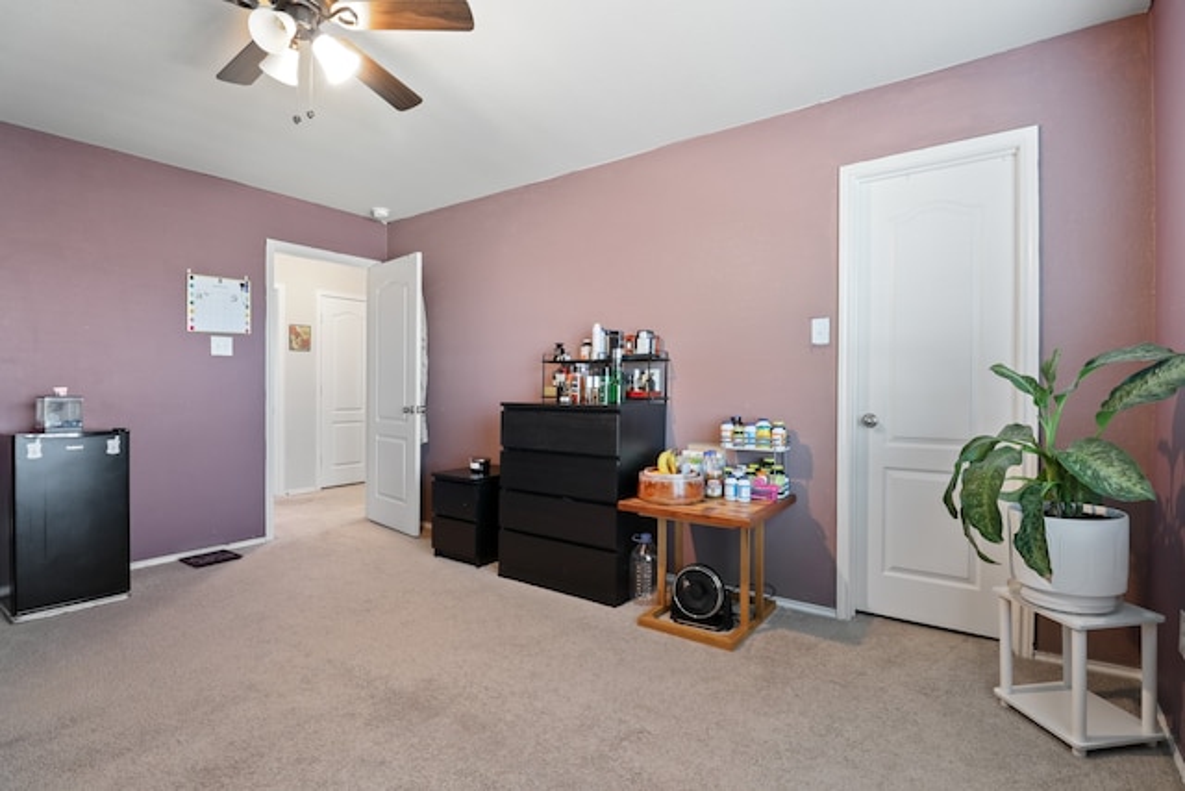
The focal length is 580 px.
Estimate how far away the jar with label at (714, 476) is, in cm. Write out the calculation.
Edge pixels: (714, 448), (714, 498)
True span ≈ 24.1 cm
Span in pixels = 498 - 448 = 50 px
Distance = focal length × true span / span in pixels = 580 × 24.1 / 50 = 279.6 cm
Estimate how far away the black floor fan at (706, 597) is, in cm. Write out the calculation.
Edge pixels: (702, 564), (702, 626)
True span ≈ 27.5 cm
Span in pixels = 626 - 564 = 62 px
Distance = focal length × true span / span in pixels = 580 × 27.5 / 62 = 257.3 cm
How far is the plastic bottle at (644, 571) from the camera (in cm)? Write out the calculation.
Edge pixels: (643, 532), (643, 602)
True span ≈ 35.7 cm
Span in pixels = 602 - 532 = 70 px
Distance = focal length × true span / span in pixels = 580 × 35.7 / 70 = 295.8 cm
